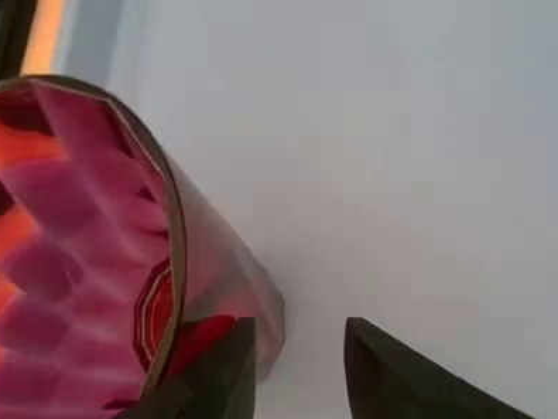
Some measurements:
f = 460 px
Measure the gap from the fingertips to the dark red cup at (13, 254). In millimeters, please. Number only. 83
